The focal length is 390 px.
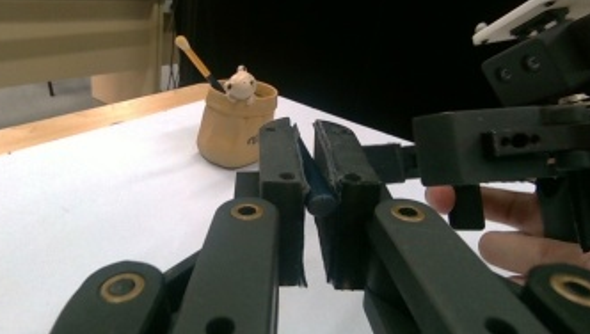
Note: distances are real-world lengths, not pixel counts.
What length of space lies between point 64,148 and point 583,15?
42.0 centimetres

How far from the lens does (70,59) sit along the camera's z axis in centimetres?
148.9

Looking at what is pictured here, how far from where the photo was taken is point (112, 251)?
27.0cm

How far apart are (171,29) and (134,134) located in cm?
152.2

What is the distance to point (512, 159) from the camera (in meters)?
0.148

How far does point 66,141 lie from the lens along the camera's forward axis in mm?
391

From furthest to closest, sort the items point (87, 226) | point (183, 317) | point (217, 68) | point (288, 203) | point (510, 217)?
1. point (217, 68)
2. point (87, 226)
3. point (510, 217)
4. point (288, 203)
5. point (183, 317)

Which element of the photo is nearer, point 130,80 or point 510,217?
point 510,217

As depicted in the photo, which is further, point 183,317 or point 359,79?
point 359,79

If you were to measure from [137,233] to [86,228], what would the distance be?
0.039m

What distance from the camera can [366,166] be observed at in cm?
8.7

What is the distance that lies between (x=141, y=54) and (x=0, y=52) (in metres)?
0.591

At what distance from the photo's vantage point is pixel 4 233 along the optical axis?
0.862ft

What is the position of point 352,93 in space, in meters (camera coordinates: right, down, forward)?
(0.161, -0.209, 1.096)

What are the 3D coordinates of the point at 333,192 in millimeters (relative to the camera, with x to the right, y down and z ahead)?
(8, 5, 85)

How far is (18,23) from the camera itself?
1.277m

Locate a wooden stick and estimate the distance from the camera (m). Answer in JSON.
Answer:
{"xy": [194, 59], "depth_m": 0.372}

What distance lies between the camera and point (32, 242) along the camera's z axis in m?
0.262
